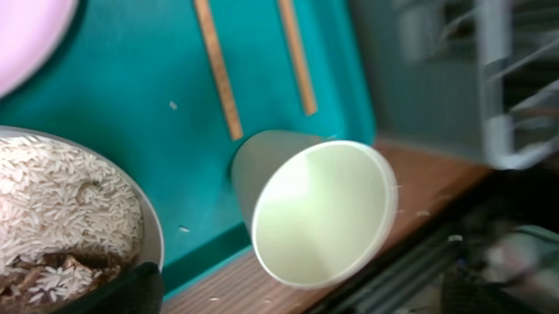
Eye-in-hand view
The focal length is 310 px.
> The smaller pink dish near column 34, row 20 on the left side of the tool?
1) No
2) Yes
2
> Up or down relative to the camera picture to get the arm pointing at the smaller pink dish?
1) up
2) down
1
> I want to know how far the smaller pink dish is from the camera.
1) 0.042 m
2) 0.075 m
3) 0.135 m
3
